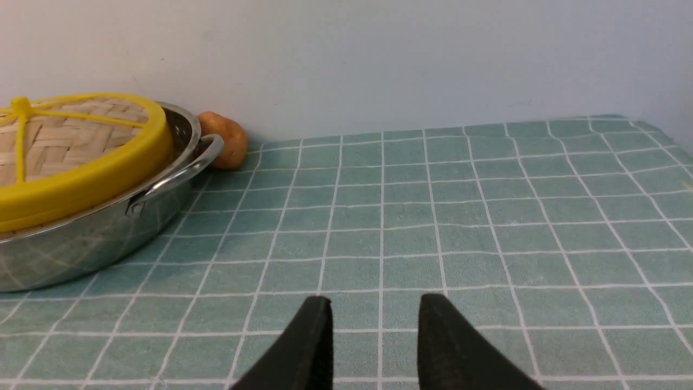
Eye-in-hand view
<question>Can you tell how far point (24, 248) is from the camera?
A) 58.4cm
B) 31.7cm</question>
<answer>B</answer>
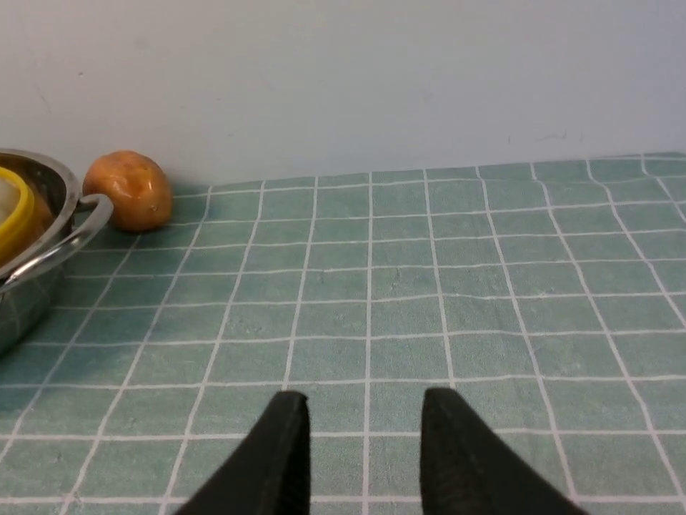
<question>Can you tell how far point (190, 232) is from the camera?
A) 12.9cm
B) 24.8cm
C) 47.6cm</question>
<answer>C</answer>
